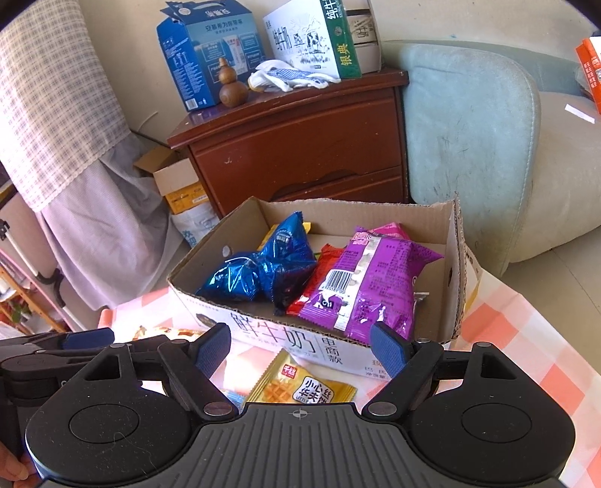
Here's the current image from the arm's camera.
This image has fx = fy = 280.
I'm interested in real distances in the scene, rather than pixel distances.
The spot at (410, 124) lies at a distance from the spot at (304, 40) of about 0.292 m.
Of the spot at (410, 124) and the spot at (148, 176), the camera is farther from the spot at (148, 176).
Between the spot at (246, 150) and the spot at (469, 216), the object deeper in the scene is the spot at (246, 150).
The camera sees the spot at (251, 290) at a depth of 0.289 m.
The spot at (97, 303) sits 0.686 m from the camera.
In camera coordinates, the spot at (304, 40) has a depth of 0.463 m.
